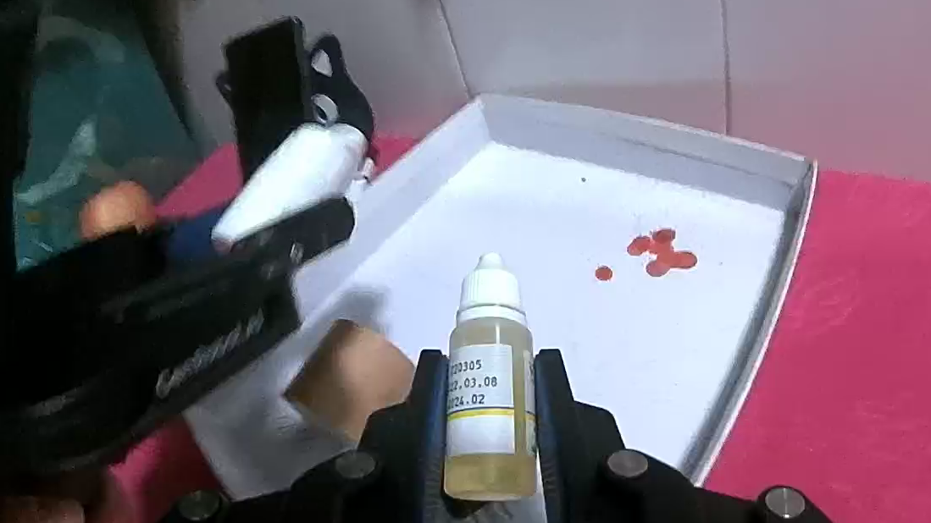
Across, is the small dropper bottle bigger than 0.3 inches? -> Yep
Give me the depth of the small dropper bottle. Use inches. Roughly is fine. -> 4 inches.
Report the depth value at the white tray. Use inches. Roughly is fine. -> Roughly 14 inches.
